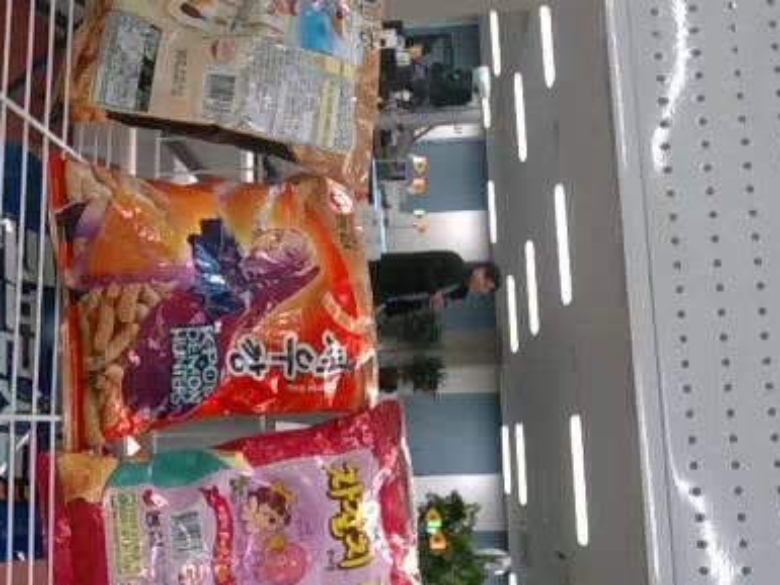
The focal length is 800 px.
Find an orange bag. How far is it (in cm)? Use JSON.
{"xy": [215, 296], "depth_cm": 48.4}
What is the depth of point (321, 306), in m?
0.518
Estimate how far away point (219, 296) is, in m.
0.486
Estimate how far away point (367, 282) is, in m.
0.542
